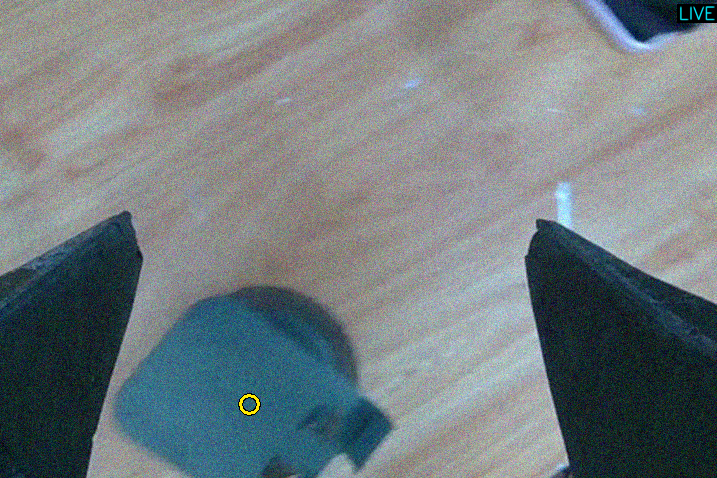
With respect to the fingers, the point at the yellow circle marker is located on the left.
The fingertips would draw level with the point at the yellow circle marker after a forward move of 1.2 cm.
